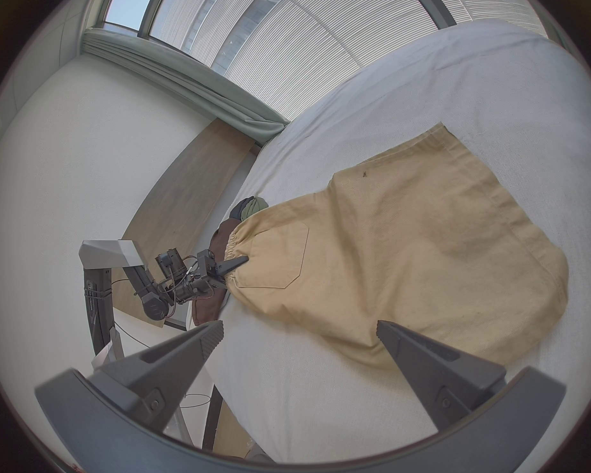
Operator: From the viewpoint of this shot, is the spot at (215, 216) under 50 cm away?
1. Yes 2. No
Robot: 2.
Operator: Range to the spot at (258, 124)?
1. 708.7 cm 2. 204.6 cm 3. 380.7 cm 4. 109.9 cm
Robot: 4.
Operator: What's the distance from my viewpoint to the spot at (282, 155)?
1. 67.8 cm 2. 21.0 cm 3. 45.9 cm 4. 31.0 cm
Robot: 1.
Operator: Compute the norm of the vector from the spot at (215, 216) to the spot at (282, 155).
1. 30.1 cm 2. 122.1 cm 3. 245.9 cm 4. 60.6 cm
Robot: 4.
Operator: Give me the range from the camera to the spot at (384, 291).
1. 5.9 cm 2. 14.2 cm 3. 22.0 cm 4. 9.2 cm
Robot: 2.
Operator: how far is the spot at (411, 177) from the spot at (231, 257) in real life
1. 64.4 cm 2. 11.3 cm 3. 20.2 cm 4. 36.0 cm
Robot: 4.
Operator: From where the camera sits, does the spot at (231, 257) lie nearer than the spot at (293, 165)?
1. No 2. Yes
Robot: 2.
